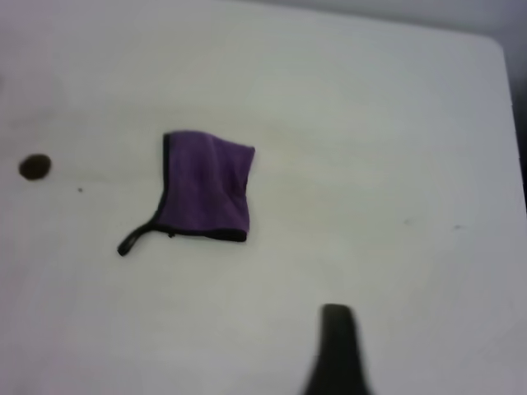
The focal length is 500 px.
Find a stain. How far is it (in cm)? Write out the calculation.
Pixel: (35, 167)
Edge pixels: (19, 167), (50, 167)
Size in pixels = 50 - 19 = 31 px
Actual size ≈ 3.5 cm
Distance from the camera = focal length * actual size / size in pixels = 500 * 3.5 / 31 = 56.5 cm
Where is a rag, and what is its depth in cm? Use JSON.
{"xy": [204, 185], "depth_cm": 57.3}
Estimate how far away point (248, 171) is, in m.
0.587
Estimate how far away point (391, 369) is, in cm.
50.4
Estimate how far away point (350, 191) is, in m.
0.595
